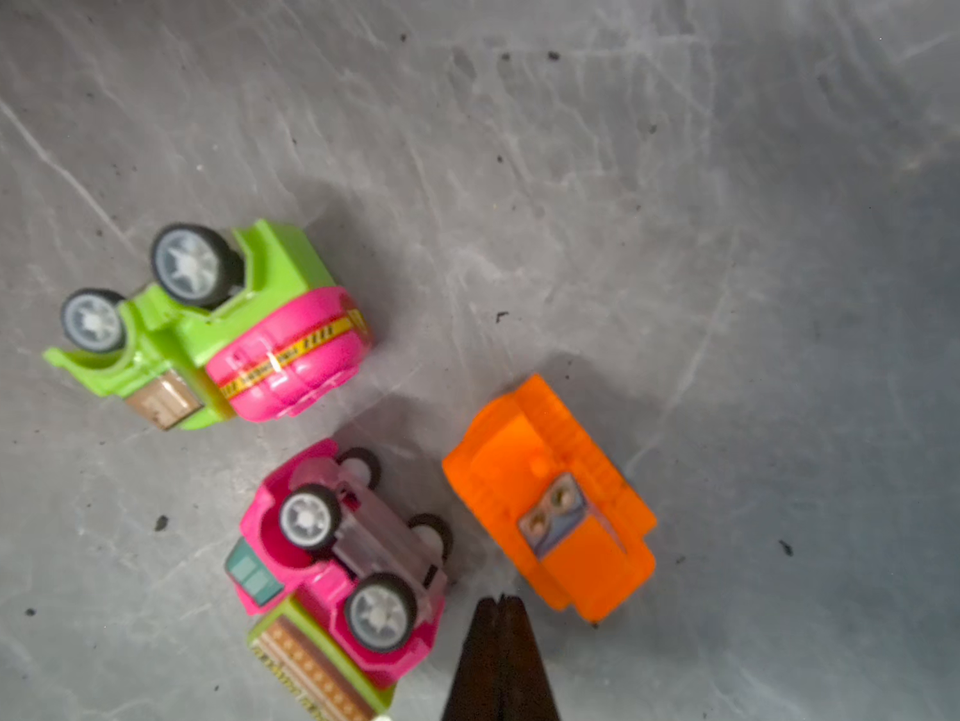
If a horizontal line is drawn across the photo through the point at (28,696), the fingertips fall above it.
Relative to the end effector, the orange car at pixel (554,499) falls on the right.
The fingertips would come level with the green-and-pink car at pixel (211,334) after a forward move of 16mm.
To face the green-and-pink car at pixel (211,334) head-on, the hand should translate 54mm to the left and 57mm up.
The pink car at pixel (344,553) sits 36mm from the gripper's fingertips.
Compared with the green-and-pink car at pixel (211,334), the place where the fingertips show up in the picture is lower.
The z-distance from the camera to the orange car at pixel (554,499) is 79mm.
